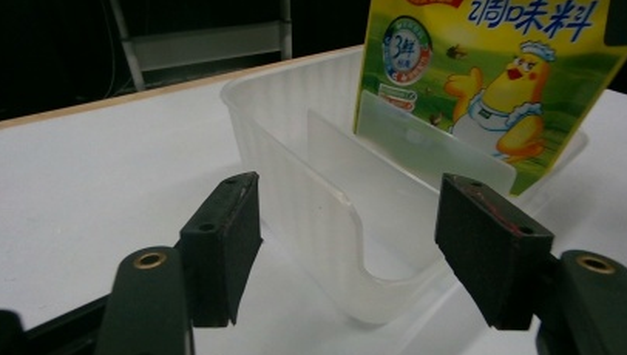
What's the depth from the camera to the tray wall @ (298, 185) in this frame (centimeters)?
16.1
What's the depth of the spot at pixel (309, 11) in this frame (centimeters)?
171.5
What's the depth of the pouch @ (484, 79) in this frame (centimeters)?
20.0
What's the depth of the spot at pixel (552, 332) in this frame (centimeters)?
6.3
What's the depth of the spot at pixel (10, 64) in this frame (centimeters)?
118.0
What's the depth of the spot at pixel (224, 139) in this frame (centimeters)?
31.3
